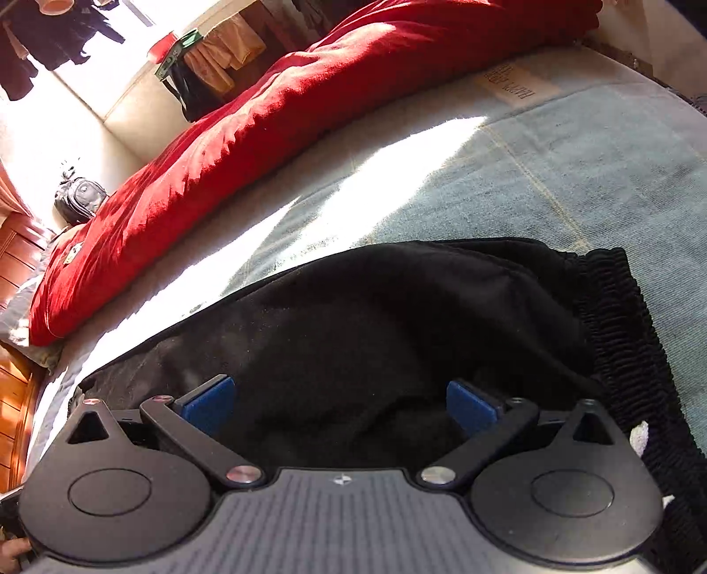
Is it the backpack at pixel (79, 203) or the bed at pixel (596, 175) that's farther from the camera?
The backpack.

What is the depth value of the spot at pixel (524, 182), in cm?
23.9 centimetres.

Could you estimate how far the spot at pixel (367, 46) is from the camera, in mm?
366 millimetres.

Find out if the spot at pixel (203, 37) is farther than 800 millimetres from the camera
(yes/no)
Yes.

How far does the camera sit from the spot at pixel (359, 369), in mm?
210 millimetres.

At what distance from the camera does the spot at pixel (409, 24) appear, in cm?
35.4 centimetres.

